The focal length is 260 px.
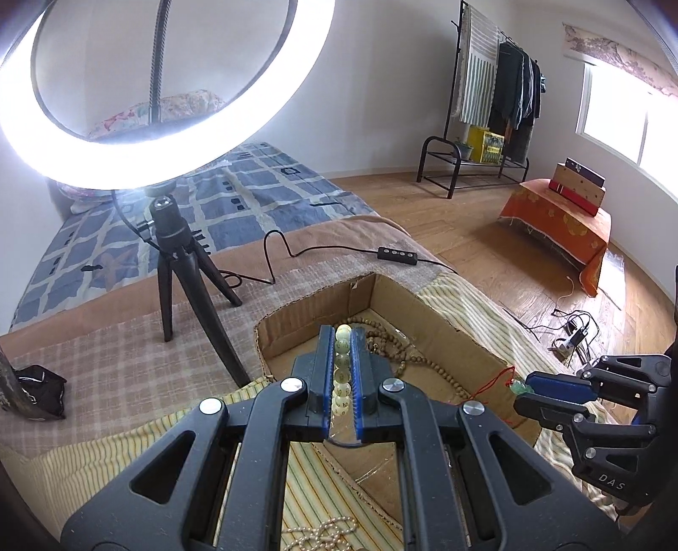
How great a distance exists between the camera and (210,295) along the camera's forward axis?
34.8cm

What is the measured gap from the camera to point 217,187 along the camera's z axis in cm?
72.4

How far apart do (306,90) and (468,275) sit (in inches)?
52.42

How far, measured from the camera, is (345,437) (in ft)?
0.678

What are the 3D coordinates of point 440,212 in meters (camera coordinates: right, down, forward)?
(0.592, -0.321, 1.436)

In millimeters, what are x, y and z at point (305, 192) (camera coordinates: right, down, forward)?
(-96, -210, 709)

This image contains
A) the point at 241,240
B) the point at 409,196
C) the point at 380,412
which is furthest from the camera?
the point at 409,196

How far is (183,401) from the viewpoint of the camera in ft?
0.710

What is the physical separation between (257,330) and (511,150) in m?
2.540

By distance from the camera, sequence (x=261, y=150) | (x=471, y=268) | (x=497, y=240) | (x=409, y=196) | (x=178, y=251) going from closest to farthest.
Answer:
1. (x=178, y=251)
2. (x=471, y=268)
3. (x=261, y=150)
4. (x=497, y=240)
5. (x=409, y=196)

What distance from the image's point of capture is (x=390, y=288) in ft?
0.998

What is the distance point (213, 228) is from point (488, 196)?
2.031m

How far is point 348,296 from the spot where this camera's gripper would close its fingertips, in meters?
0.178

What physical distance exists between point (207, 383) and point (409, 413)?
10.06 inches

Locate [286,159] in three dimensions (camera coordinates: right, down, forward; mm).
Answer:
(-221, -449, 1003)

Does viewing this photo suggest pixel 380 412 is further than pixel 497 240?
No

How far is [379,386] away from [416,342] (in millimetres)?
232

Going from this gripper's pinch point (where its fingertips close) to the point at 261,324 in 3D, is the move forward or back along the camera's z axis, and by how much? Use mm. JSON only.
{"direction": "forward", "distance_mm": 109}

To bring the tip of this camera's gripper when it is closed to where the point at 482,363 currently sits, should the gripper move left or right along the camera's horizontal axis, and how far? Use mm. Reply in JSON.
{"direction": "right", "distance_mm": 145}

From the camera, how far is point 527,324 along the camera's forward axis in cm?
77.2

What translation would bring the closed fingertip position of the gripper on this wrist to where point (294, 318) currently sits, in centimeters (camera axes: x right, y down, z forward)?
(-4.8, 1.8, 13.8)

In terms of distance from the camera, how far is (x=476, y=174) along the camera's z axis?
2224mm

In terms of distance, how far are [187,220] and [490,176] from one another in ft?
9.126

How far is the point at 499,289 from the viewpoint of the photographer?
3.018 ft

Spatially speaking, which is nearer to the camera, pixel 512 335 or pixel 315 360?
pixel 315 360

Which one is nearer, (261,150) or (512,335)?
(512,335)

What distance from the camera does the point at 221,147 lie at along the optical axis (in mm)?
160
